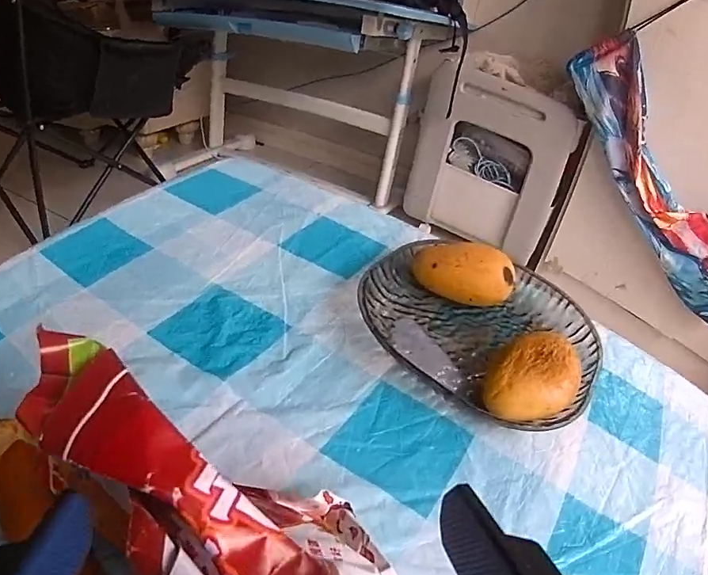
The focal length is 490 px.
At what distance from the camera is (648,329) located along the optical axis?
1.072 metres

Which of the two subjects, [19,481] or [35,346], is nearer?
[19,481]

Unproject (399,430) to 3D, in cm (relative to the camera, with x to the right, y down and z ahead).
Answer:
(2.2, 6.4, 21.3)

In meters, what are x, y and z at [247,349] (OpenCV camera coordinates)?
(-0.052, 0.030, 0.233)

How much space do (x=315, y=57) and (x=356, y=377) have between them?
1.341 m

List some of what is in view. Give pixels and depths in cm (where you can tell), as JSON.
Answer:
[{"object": "counter", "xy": [235, 325], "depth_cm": 24.6}, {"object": "study desk", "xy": [291, 9], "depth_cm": 92.9}, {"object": "crumpled snack bag", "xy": [220, 531], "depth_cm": 9.4}, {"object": "folding camp chair", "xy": [44, 65], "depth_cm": 70.2}, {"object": "glass fruit dish", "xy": [433, 340]}]

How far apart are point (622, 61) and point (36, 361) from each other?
1.060 m

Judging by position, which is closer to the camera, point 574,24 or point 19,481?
point 19,481

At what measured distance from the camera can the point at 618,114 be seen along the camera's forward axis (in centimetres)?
85.0

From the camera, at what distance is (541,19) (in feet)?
3.437

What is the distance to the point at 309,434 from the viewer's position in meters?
0.201

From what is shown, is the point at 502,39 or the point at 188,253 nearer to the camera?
the point at 188,253

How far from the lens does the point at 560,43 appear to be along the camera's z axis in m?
1.053

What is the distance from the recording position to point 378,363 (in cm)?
24.5

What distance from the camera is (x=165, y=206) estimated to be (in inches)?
12.93

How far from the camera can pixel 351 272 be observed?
30.2 cm

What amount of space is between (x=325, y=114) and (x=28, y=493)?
125.9 centimetres

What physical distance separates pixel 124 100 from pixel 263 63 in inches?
26.59
